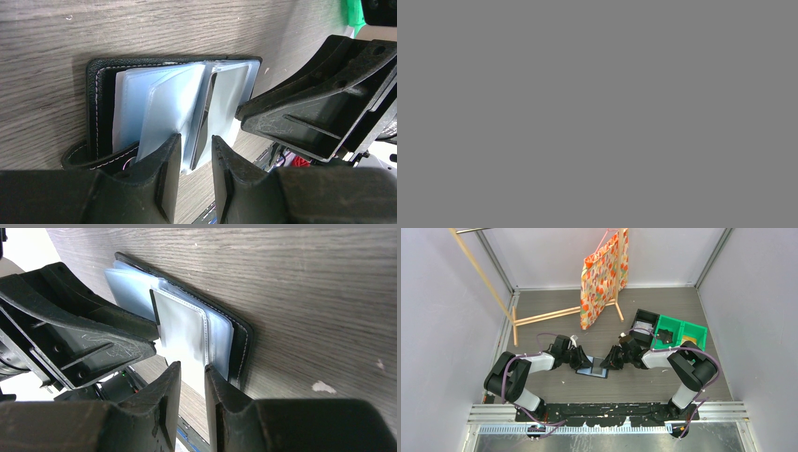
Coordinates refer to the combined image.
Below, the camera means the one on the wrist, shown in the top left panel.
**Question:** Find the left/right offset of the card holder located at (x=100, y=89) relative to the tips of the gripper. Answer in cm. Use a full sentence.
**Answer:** For the fingers to line up with the card holder located at (x=100, y=89), the hand should shift 4.1 centimetres to the left.

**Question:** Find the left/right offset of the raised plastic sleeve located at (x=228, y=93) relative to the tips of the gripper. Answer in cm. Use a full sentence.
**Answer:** For the fingers to line up with the raised plastic sleeve located at (x=228, y=93), the hand should shift 2.6 centimetres to the right.

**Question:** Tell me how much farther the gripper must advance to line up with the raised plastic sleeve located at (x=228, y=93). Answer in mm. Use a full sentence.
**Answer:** The approach-axis offset between the TCP and the raised plastic sleeve located at (x=228, y=93) is 36 millimetres.

